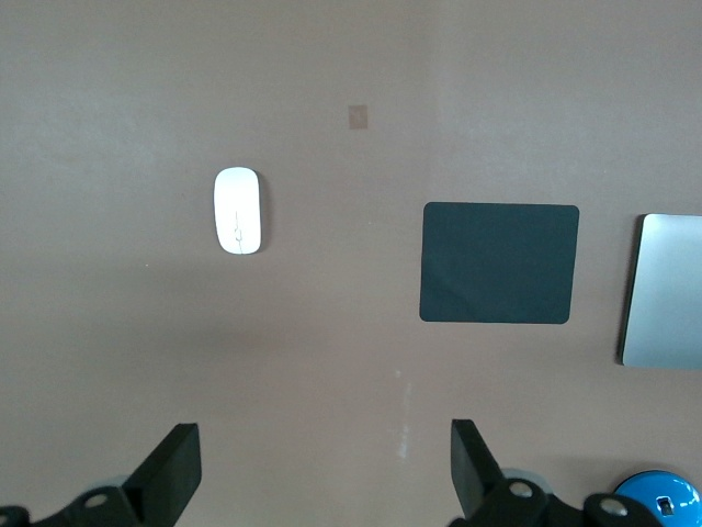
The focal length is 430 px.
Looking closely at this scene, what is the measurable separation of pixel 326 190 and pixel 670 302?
0.491 meters

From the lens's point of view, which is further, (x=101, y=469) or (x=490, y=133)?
(x=101, y=469)

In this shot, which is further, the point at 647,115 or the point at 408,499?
the point at 408,499

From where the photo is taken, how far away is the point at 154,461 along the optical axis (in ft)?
0.402

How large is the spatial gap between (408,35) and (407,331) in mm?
382

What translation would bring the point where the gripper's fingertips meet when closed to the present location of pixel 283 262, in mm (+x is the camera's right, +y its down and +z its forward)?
(-85, -69, 411)

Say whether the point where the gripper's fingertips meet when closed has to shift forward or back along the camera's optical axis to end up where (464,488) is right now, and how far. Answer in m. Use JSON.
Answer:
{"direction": "back", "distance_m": 0.031}

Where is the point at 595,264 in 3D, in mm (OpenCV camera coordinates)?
(326, -6, 571)

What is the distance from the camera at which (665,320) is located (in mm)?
578

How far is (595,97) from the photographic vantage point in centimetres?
53.7

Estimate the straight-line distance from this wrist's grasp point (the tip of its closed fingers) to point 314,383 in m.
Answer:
0.452

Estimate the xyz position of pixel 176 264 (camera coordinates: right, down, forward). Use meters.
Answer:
(-0.243, -0.006, 0.577)

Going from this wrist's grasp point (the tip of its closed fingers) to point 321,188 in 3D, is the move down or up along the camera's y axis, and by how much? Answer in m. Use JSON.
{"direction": "up", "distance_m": 0.167}

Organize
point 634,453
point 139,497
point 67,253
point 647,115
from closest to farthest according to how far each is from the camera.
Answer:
point 139,497, point 647,115, point 67,253, point 634,453

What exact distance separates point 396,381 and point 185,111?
459 mm

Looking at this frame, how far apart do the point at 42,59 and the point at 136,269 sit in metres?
0.286

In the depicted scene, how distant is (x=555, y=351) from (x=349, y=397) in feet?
0.974

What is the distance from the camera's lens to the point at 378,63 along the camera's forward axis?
1.747ft

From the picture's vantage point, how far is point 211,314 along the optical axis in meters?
0.588

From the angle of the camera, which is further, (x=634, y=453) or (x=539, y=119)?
(x=634, y=453)

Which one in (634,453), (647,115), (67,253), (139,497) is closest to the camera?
(139,497)

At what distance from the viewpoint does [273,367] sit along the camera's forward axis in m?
0.599

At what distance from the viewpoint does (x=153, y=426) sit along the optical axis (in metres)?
0.616

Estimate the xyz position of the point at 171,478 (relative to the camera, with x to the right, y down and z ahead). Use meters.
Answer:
(-0.055, 0.063, 0.127)

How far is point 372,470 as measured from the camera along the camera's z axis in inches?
24.56

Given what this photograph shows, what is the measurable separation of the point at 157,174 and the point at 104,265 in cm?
14.7

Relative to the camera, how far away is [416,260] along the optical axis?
0.573 meters
